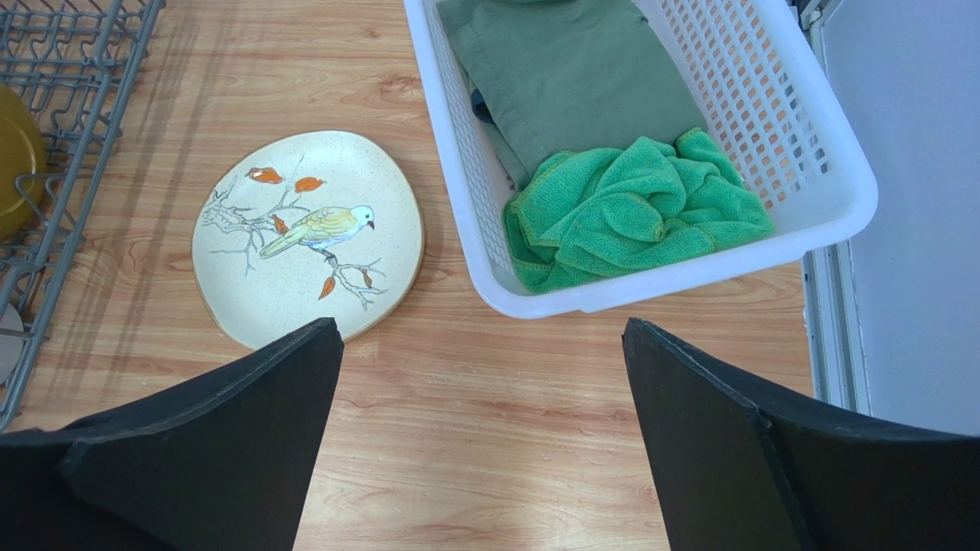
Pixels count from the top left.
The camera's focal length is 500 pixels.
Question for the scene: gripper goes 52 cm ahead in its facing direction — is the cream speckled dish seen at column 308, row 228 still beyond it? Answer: nope
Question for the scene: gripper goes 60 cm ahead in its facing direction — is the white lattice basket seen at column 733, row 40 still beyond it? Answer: nope
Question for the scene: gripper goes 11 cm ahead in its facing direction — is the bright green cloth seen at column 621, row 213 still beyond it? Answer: yep
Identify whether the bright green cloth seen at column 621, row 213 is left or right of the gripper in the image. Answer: right
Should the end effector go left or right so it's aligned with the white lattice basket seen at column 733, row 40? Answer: right
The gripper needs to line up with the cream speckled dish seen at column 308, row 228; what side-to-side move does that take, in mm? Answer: left by 155 mm
